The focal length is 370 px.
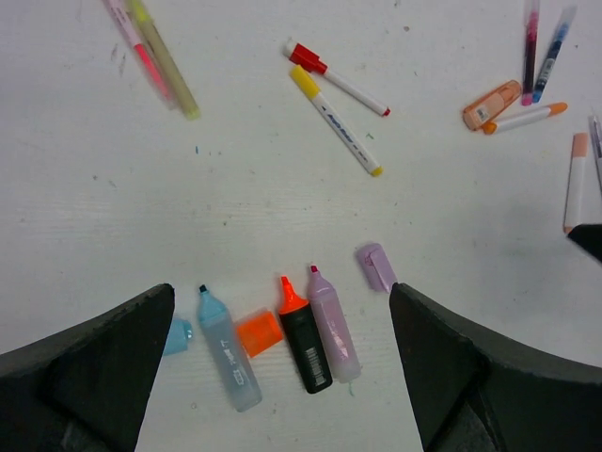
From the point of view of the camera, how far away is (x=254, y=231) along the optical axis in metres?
0.307

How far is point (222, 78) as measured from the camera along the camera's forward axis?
0.307 meters

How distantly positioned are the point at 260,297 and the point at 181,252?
7.3 centimetres

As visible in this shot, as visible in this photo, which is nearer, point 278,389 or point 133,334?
point 133,334

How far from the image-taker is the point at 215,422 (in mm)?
287

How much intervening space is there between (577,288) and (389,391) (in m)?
0.264

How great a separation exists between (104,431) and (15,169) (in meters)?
0.244

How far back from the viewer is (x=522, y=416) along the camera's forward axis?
0.065m

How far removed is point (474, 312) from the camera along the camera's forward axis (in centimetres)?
37.2

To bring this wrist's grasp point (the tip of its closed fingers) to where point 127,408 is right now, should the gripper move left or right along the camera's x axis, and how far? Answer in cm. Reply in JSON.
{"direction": "left", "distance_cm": 4.4}

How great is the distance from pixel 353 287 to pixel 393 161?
0.127 metres

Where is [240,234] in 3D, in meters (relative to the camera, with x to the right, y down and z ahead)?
(-0.055, 0.005, 0.303)

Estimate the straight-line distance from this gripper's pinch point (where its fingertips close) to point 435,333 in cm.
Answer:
6.4

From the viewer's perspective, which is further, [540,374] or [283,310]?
[283,310]

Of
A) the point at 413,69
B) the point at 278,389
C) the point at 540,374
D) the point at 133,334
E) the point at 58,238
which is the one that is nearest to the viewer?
the point at 540,374

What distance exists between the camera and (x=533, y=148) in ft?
1.359

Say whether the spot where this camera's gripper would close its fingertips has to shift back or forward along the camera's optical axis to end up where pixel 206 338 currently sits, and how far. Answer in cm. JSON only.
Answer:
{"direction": "forward", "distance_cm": 13.8}

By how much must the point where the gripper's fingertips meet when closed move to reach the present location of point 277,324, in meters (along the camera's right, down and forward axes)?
(-0.016, 0.052, 0.146)

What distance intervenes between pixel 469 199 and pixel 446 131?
0.074 meters

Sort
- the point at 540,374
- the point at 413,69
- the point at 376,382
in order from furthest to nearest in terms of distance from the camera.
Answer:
the point at 413,69, the point at 376,382, the point at 540,374

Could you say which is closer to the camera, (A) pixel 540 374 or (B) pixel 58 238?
(A) pixel 540 374

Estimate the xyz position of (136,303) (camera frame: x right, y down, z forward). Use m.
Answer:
(-0.054, 0.024, 0.116)

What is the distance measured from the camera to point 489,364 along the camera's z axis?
75 millimetres

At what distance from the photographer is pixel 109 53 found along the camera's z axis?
281 mm

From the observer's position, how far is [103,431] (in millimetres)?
92

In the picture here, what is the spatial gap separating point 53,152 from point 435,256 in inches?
13.26

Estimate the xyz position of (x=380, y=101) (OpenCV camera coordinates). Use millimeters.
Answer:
(71, -124, 355)
